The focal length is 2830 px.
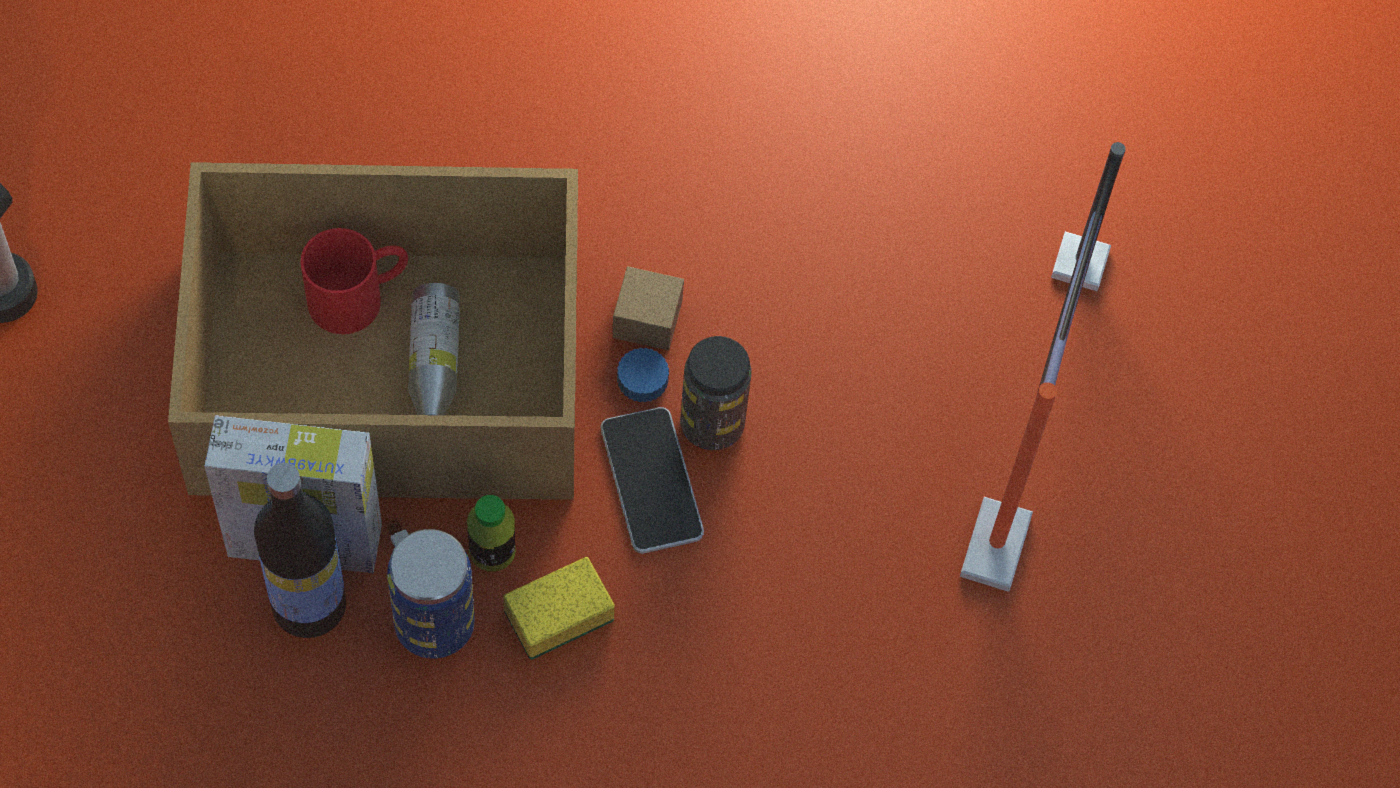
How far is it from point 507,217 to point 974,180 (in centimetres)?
53.5

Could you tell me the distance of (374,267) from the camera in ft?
9.719

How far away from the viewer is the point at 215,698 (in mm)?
2836

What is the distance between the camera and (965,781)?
2831 mm

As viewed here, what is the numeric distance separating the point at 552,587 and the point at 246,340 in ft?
1.467

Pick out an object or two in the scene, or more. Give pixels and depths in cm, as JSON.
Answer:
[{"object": "box", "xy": [647, 308], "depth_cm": 300.4}]

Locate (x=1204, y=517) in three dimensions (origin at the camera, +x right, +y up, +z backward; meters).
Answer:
(0.531, -0.130, -2.976)

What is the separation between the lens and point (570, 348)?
284.2 cm

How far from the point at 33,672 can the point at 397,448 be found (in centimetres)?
42.9

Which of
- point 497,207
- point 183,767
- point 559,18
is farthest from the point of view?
point 559,18

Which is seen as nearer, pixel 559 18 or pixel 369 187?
pixel 369 187

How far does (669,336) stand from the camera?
3.009 meters

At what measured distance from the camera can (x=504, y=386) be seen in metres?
3.007

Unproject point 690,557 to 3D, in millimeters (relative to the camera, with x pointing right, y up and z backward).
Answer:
(-10, -169, -2929)

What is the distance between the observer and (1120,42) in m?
3.246

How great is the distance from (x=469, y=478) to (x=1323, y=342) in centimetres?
94.3

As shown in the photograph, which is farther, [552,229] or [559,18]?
[559,18]

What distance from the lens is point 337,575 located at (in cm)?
279.7
